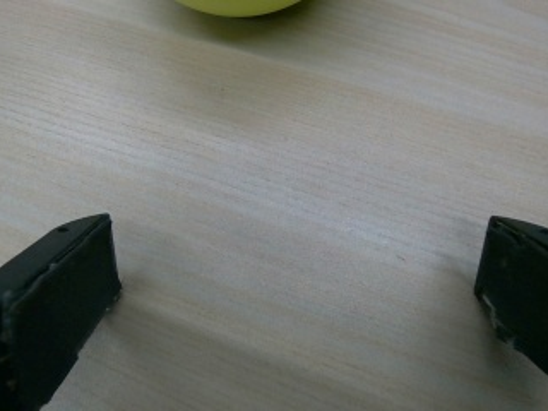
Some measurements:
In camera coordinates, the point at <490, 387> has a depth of 0.092 metres.
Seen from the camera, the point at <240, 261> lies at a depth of 0.102 metres.
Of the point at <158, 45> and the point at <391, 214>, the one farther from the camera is the point at <158, 45>.
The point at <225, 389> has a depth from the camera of 0.090 metres.
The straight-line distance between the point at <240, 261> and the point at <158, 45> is 0.084 metres.
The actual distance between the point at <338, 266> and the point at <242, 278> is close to 0.026 metres.
